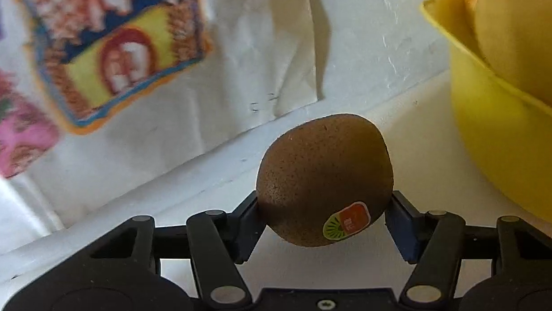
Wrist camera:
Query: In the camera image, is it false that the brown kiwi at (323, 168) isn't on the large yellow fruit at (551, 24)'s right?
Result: No.
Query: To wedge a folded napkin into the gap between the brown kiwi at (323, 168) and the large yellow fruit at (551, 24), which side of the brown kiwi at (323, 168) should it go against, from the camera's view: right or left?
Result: Right.
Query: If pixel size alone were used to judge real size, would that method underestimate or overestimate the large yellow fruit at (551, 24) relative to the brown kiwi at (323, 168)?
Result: Overestimate.
